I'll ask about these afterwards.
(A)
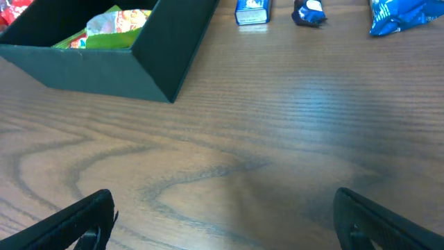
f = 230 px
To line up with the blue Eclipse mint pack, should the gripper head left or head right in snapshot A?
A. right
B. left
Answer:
A.
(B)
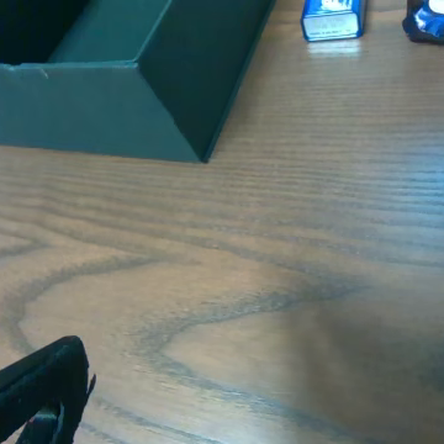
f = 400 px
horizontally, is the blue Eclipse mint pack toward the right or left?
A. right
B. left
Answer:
A.
